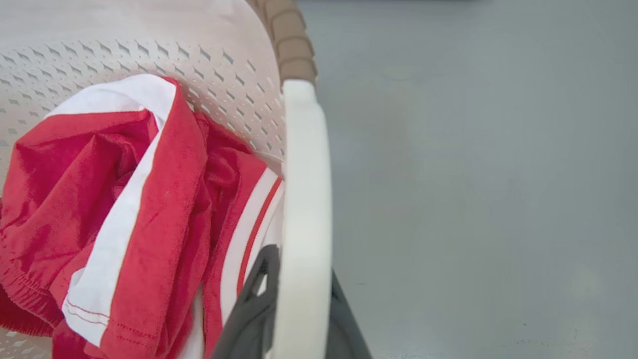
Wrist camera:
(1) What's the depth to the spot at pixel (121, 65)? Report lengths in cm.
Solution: About 15 cm
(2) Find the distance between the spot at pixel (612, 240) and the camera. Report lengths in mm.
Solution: About 196 mm
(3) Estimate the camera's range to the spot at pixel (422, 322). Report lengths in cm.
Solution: About 20 cm
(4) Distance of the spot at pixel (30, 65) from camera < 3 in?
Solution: No
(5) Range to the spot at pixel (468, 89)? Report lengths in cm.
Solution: About 24 cm
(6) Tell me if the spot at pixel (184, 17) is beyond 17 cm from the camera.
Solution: No
